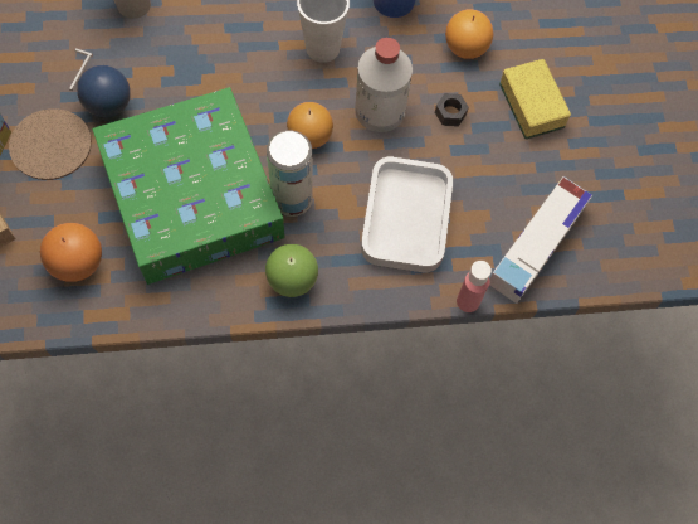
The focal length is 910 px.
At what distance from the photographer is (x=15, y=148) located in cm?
119.8

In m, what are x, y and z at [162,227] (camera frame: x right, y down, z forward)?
(-0.223, -0.041, 1.100)

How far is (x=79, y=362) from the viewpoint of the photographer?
203.2 cm

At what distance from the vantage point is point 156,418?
6.526 ft

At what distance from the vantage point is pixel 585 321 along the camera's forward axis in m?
2.106

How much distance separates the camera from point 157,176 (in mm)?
1126

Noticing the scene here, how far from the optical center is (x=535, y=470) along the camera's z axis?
1.970m

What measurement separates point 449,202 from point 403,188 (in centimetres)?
6.8

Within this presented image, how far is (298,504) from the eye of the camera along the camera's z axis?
1.928 metres

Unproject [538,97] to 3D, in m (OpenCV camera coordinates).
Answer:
(0.256, -0.222, 1.218)

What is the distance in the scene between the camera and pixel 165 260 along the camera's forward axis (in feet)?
3.580

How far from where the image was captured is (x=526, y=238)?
3.719 ft

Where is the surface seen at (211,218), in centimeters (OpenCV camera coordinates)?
(-16.6, -5.2, 110.7)
